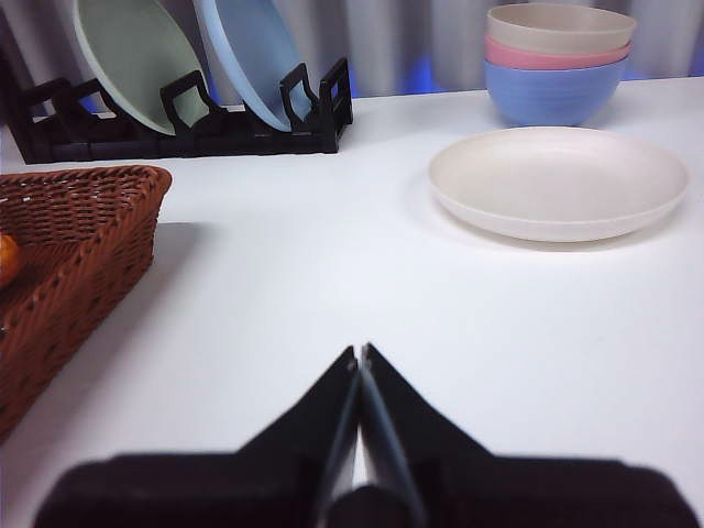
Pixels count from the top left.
How far away does the point at (186,190) sit from the point where this was shot?

518mm.

Estimate the real-world distance between the point at (112,205) and the point at (110,356).

143mm.

From the camera, how far is the point at (56,87)?

658mm.

how far between the point at (671,221) and the point at (56,87)

724mm.

What's the depth to the point at (66,112)?

627mm.

